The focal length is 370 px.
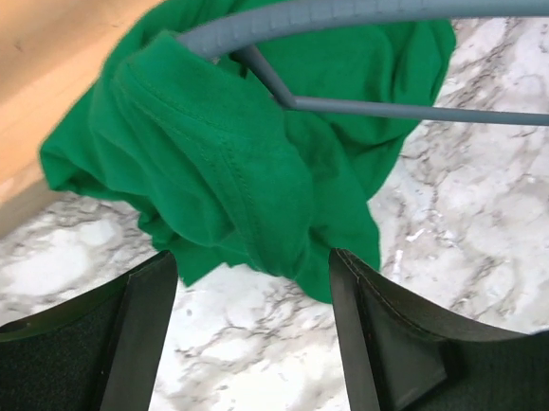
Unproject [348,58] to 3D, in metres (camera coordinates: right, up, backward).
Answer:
(0.064, 0.127, -0.321)

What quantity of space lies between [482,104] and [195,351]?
0.36 m

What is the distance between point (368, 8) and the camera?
10.0 centimetres

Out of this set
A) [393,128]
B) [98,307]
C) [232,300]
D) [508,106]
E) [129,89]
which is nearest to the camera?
[98,307]

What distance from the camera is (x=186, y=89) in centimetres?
11.5

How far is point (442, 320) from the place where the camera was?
0.08 meters

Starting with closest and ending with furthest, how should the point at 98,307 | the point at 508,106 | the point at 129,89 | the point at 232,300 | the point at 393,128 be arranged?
the point at 98,307
the point at 129,89
the point at 393,128
the point at 232,300
the point at 508,106

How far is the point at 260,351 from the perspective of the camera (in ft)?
1.11

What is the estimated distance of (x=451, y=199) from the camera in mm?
356

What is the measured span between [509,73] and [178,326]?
1.318ft

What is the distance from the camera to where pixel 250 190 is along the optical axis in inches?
4.90

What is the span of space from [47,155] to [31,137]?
0.09 metres

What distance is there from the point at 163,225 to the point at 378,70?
22.8 cm

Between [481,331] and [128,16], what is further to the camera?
[128,16]

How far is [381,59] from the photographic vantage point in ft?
1.03

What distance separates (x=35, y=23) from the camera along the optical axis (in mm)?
344

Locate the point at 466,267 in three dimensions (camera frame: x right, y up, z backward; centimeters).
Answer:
(18.2, -5.9, -35.2)

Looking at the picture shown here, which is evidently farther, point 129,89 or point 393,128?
point 393,128

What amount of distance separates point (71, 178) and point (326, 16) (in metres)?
0.27

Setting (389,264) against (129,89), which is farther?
(389,264)

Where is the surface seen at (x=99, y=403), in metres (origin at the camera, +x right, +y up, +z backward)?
(-0.038, -0.043, -0.079)

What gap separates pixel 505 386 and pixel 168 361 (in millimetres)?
337

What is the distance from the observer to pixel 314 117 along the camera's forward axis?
1.054ft
